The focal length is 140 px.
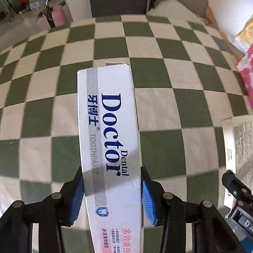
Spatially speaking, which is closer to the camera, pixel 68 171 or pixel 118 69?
pixel 118 69

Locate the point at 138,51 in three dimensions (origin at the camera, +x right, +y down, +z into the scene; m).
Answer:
(0.031, -0.179, 0.291)

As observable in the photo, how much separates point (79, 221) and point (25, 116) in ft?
0.787

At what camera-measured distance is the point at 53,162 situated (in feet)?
0.694

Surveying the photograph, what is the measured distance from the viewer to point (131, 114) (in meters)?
0.106

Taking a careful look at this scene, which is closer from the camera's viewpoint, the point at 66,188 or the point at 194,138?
the point at 66,188

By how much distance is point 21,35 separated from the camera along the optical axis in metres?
1.332

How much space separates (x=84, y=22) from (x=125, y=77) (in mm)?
390

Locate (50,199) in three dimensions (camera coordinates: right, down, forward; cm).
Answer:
(-4.4, 4.3, 6.3)

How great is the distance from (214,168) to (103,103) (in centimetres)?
25.2

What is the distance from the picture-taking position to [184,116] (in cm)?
24.9

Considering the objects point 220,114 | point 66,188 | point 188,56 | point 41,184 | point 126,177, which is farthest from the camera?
point 188,56

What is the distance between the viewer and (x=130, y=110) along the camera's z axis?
0.348ft

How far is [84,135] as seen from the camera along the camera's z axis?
0.340 feet

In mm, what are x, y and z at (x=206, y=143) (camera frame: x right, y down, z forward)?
(162, 32, 236)

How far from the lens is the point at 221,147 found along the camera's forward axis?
0.775ft

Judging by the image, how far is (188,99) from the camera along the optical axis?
260 mm

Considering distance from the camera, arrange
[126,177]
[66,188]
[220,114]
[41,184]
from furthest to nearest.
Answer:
[220,114] > [41,184] > [126,177] > [66,188]

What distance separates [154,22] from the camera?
340 millimetres

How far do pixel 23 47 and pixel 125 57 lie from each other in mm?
353

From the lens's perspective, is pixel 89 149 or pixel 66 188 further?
pixel 89 149

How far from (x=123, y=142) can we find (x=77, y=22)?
45.2 centimetres

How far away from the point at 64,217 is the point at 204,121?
282mm
